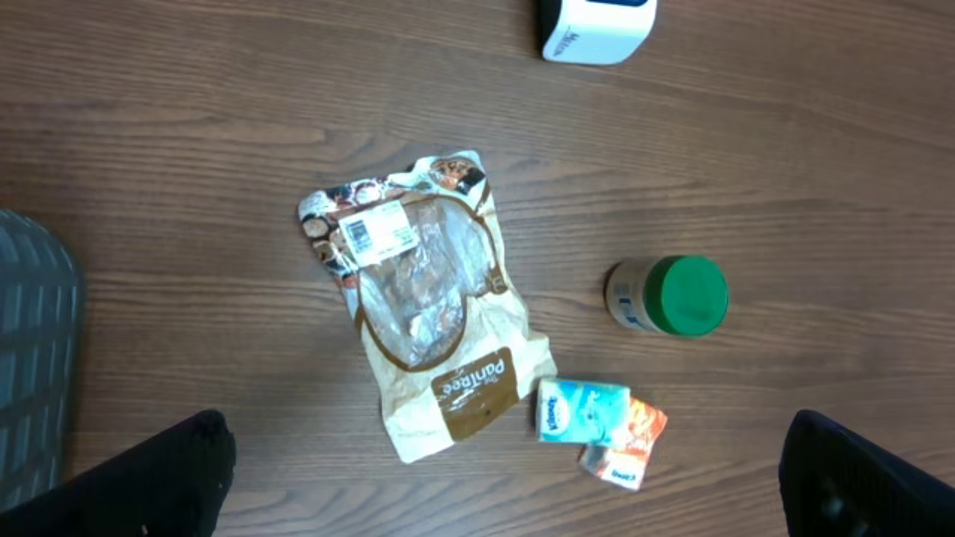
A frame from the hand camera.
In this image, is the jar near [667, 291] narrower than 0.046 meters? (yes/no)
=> no
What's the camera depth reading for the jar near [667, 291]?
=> around 0.377 meters
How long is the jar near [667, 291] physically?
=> around 0.102 meters
